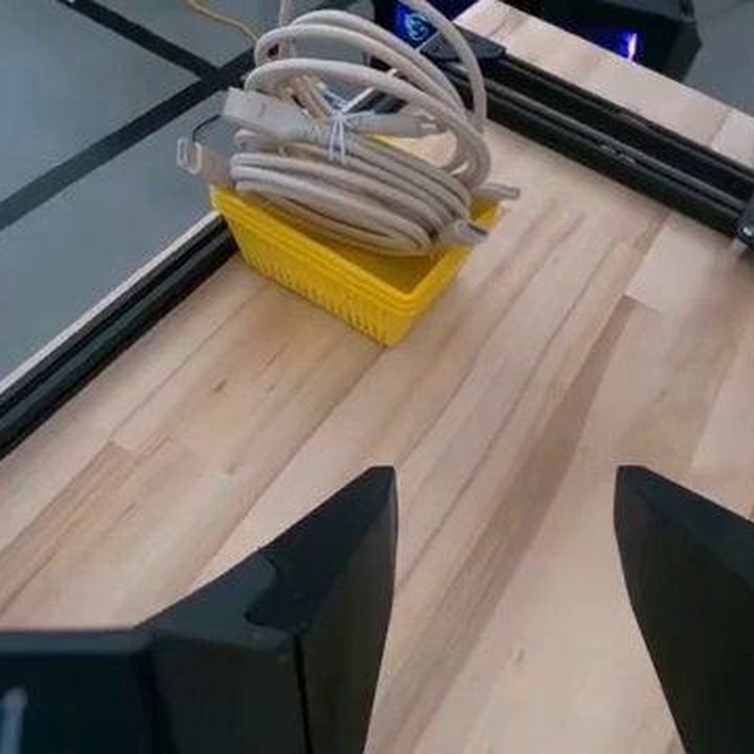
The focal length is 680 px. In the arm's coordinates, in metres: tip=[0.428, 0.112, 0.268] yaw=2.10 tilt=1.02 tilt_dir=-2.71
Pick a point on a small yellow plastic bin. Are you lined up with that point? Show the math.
Small yellow plastic bin: pixel (375, 290)
Spot straight below the gripper: below the image
Offset right in the image ≈ -0.024 m
Offset up in the image ≈ 0.241 m
Image right, in the arm's axes = (cos(yaw), sin(yaw)) = (cos(2.10), sin(2.10)) = (-0.505, 0.863)
Image up, in the arm's axes = (-sin(yaw), cos(yaw)) = (-0.863, -0.505)
Move = offset right × image right + offset up × image up = -0.024 × (-0.505, 0.863) + 0.241 × (-0.863, -0.505) = (-0.196, -0.142) m
Target = tip + move = (0.428, 0.112) + (-0.196, -0.142) = (0.232, -0.030) m
Distance to move = √((-0.196)² + (-0.142)²) = 0.242 m
Lined up (within 0.02 m)? 0.242 ≥ 0.02, so no
